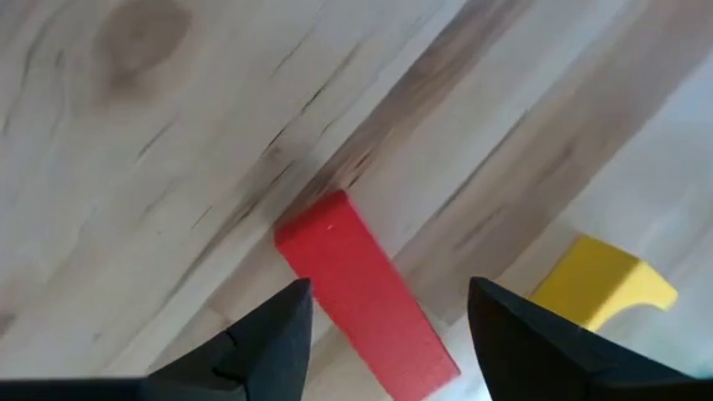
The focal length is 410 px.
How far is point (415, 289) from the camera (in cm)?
16.5
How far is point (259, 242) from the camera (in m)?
0.145
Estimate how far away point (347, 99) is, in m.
0.136
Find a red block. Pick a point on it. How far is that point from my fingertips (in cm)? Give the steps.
Where the fingertips would meet: at (396, 296), depth ~ 10.9 cm
Red block: at (330, 249), depth ~ 13.3 cm
Ahead = object depth - fingertip depth = 13.3 - 10.9 = 2.4 cm
Right of the fingertips ~ -1.9 cm
Down from the fingertips ~ -1.1 cm
Distance = sqrt(ahead**2 + right**2 + down**2) = sqrt(2.4**2 + (-1.9)**2 + (-1.1)**2) = 3.3 cm
